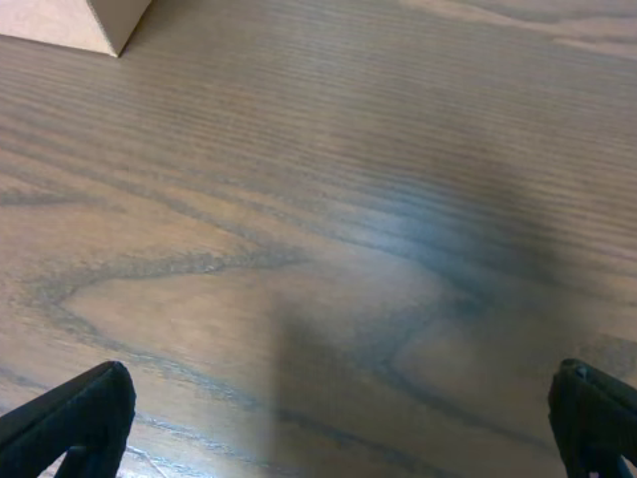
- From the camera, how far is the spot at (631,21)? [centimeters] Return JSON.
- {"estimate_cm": 26.3}
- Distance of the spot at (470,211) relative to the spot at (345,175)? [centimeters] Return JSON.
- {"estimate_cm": 6.3}
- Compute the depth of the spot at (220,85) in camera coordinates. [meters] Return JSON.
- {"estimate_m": 0.236}
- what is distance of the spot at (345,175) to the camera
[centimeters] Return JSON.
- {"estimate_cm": 21.2}
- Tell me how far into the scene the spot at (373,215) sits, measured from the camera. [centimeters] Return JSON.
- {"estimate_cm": 20.3}
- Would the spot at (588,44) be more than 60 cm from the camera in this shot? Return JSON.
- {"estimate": false}
